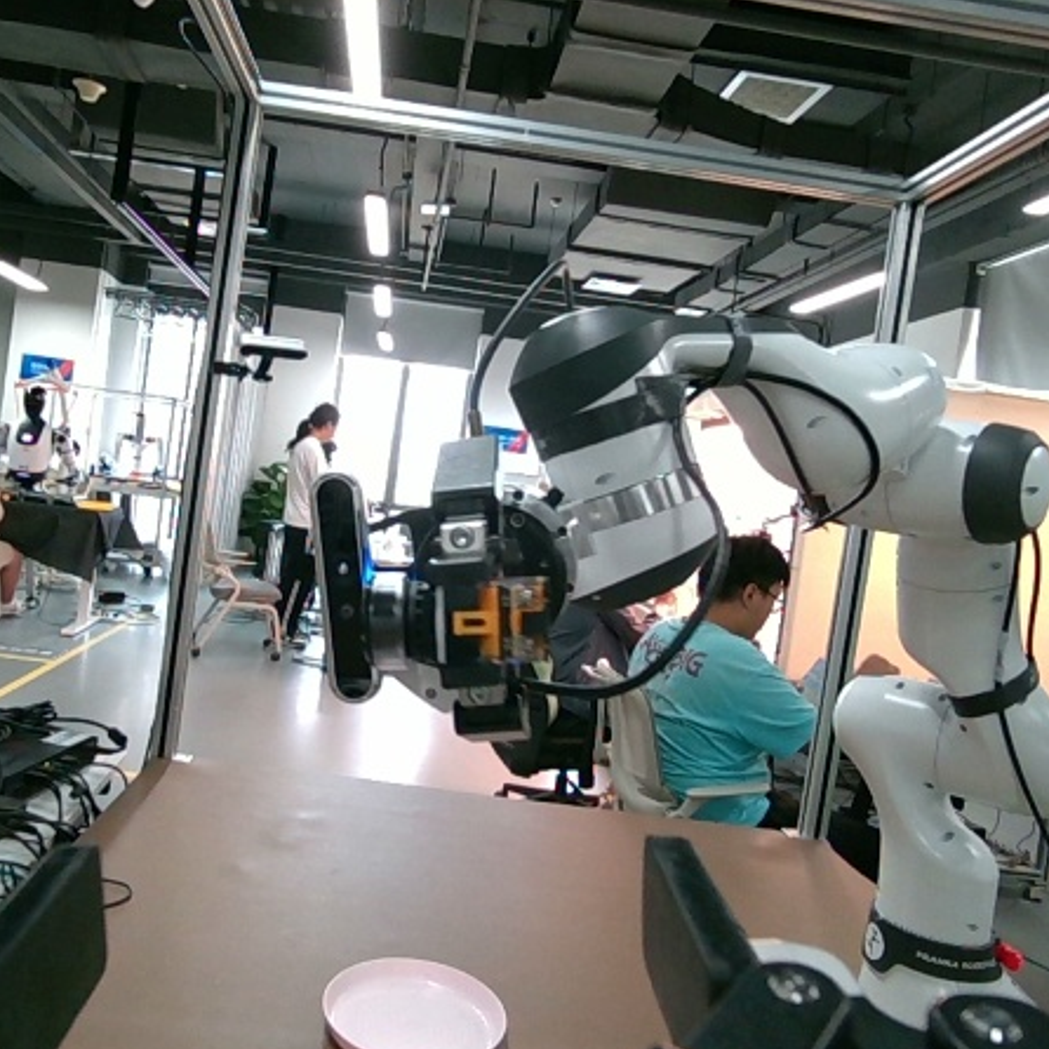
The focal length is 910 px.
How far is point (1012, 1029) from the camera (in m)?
0.093
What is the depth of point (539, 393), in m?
0.526
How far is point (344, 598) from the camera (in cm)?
43.6
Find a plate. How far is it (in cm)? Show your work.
Position in the image: (398, 1012)
Opposite edges: (325, 1011), (504, 1011)
Span in pixels = 504 - 325 = 179 px
Actual span ≈ 17.8 cm
Depth = focal length · actual span / span in pixels = 910 · 17.8 / 179 = 90.5 cm
